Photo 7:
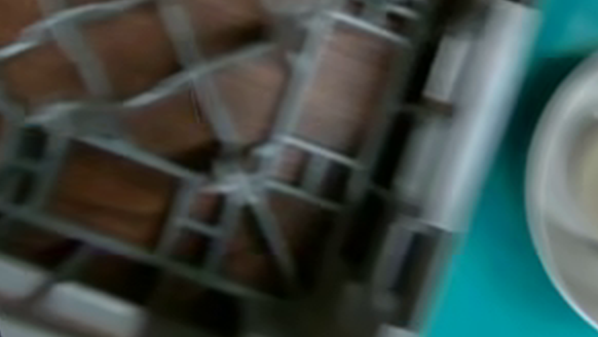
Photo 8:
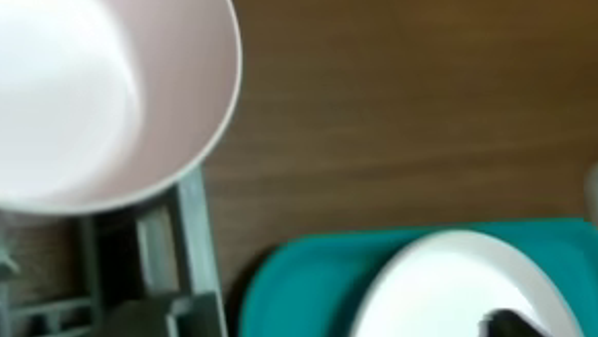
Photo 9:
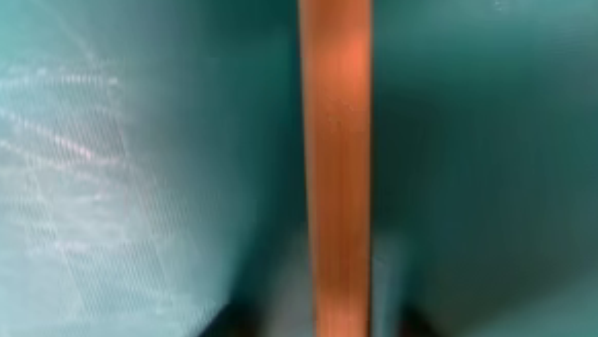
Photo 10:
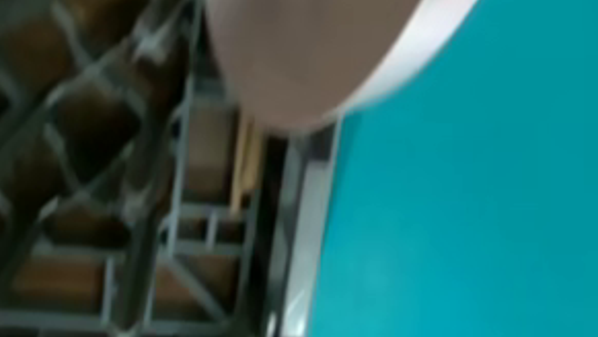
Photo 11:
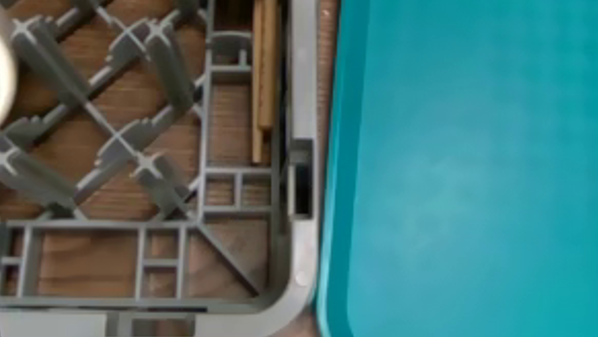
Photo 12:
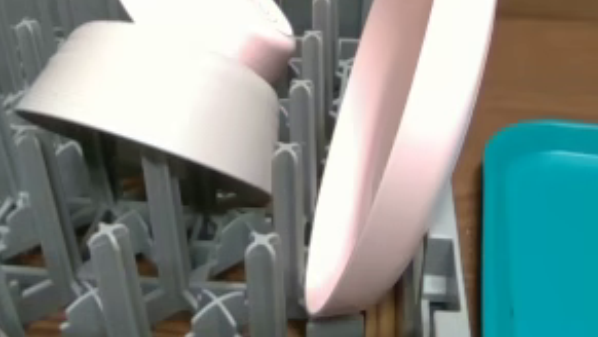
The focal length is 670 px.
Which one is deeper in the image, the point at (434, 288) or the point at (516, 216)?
the point at (516, 216)
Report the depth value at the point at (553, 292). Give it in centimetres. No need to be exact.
around 32 centimeters
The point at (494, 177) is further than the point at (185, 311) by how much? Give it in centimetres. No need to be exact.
around 7 centimeters
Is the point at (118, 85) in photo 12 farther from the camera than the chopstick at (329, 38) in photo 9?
yes
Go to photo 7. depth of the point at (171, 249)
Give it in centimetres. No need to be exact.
around 27 centimeters
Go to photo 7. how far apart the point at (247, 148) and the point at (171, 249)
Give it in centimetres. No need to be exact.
around 5 centimeters
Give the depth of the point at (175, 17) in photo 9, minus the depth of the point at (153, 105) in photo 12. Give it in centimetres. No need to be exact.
-17 centimeters
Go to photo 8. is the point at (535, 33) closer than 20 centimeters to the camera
no
